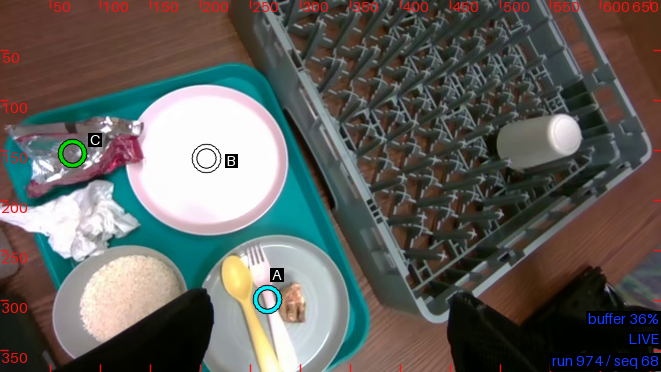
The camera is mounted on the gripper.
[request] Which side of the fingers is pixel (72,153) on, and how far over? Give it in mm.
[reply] 266 millimeters to the left, approximately.
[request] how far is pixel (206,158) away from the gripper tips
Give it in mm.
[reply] The gap is 367 millimeters.
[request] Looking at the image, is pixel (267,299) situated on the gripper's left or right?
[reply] Left, that's it.
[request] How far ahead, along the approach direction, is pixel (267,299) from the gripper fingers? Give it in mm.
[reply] Pixel (267,299) is 235 millimeters ahead.
